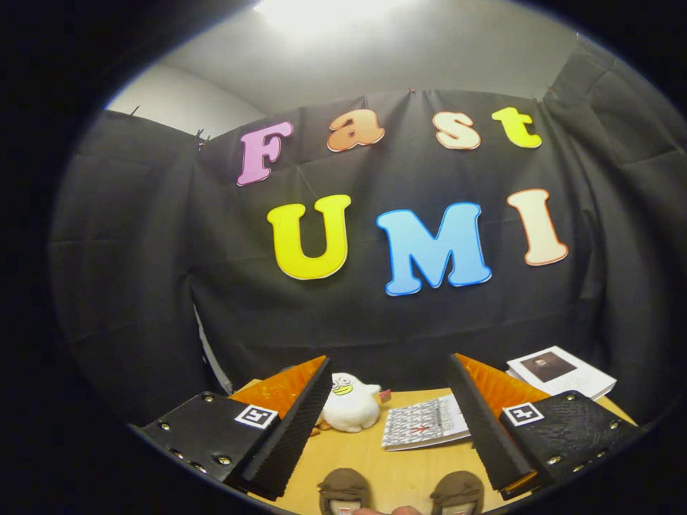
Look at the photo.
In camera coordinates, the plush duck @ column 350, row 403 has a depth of 44.9 centimeters.
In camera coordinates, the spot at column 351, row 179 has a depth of 82.9 centimeters.
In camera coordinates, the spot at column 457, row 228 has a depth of 68.7 centimeters.
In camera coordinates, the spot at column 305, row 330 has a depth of 81.7 centimeters.
